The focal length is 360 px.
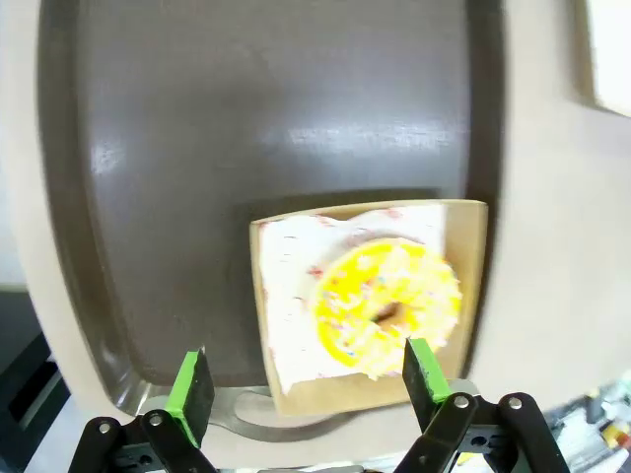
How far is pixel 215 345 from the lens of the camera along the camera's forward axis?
0.249 metres

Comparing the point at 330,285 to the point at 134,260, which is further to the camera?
the point at 134,260

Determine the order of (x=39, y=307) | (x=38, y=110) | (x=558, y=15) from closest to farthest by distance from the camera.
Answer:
(x=38, y=110) < (x=558, y=15) < (x=39, y=307)

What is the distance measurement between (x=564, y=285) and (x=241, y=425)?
299 millimetres

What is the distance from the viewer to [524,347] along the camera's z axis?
0.926 ft

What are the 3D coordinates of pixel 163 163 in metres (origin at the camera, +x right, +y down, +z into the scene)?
(-0.094, -0.048, 0.204)

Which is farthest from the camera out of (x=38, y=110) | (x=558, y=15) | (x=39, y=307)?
(x=39, y=307)

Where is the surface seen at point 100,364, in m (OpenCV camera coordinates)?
(-0.162, 0.093, 0.225)

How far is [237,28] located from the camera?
0.182m

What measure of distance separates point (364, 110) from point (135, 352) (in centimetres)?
24.2

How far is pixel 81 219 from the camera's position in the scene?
20.5 centimetres

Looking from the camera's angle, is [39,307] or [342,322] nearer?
[342,322]

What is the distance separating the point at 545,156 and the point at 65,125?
0.336 m

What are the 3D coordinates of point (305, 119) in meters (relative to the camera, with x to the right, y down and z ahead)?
(-0.006, -0.071, 0.202)

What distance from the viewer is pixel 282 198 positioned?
0.712 ft

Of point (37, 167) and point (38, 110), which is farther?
point (37, 167)

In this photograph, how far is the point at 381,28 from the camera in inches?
7.33

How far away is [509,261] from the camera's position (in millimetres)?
250

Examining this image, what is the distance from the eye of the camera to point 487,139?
199mm

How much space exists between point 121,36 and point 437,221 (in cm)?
23.2

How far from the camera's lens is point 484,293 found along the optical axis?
8.80 inches

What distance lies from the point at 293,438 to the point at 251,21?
0.932 ft

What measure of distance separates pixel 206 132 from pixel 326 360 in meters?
0.171
